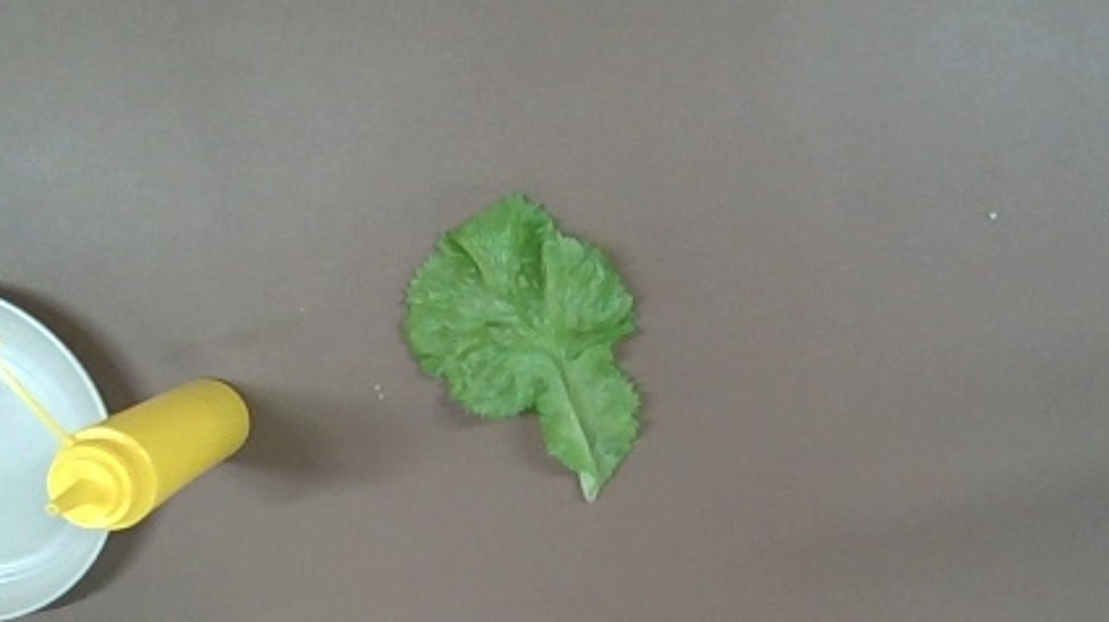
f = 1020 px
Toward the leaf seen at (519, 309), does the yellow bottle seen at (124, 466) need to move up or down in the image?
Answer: up
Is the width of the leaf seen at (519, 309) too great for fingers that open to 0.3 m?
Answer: no
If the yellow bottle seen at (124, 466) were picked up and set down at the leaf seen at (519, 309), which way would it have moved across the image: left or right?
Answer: right
